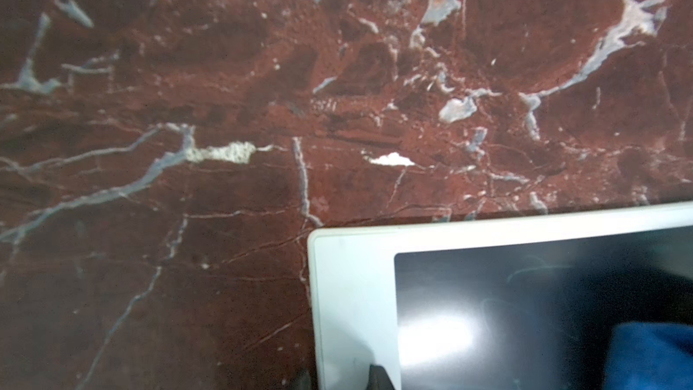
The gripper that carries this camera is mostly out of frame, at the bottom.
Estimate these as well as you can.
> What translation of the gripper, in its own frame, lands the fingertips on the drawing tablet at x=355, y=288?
0.6 centimetres right, 2.5 centimetres up, 1.2 centimetres forward
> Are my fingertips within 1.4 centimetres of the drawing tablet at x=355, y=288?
No
